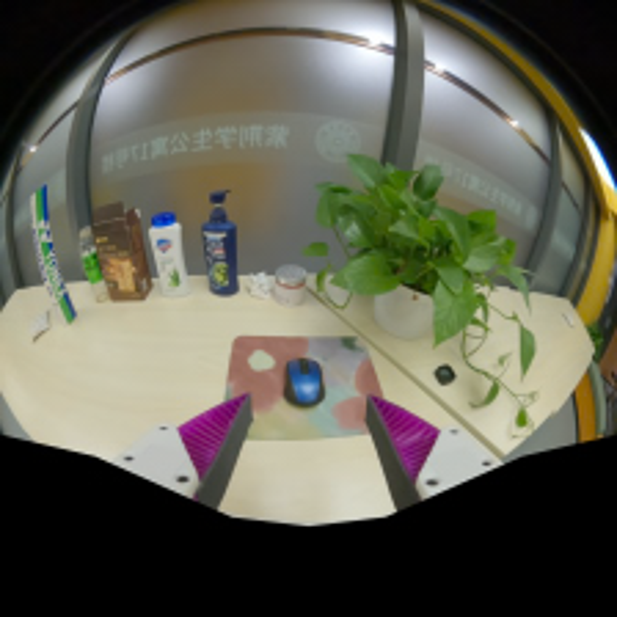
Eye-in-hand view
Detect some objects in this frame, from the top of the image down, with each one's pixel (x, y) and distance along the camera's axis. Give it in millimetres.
- brown box: [117, 232]; 379 mm
- white bottle: [166, 232]; 424 mm
- potted green plant: [395, 235]; 322 mm
- dark blue pump bottle: [218, 235]; 452 mm
- small round jar: [290, 279]; 513 mm
- crumpled white tissue: [257, 287]; 552 mm
- colorful mouse pad: [257, 362]; 406 mm
- small black object: [444, 375]; 398 mm
- blue computer mouse: [304, 387]; 340 mm

